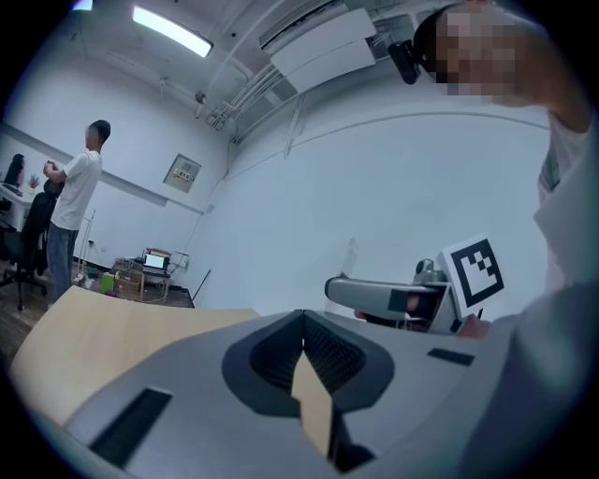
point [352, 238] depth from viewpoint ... 0.62 meters
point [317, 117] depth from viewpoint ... 1.15 meters
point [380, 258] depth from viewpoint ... 0.52 meters
